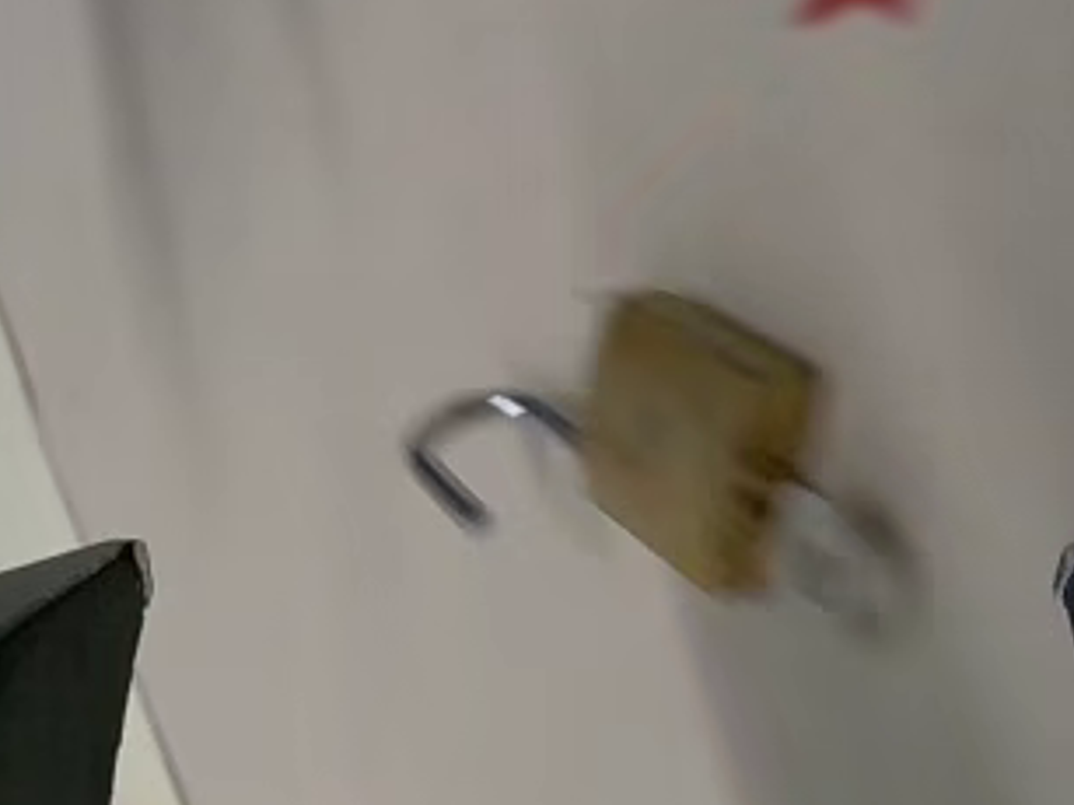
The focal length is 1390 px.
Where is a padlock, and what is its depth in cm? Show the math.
Position in the image: (690, 432)
Endpoints: (647, 546), (710, 310)
Size in pixels = √((710 - 647)² + (546 - 310)²) = 244 px
Real size ≈ 2.3 cm
Depth = focal length × real size / size in pixels = 1390 × 2.3 / 244 = 13.1 cm
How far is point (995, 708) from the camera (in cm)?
10.6
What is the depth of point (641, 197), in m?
0.138
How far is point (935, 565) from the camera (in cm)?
11.0
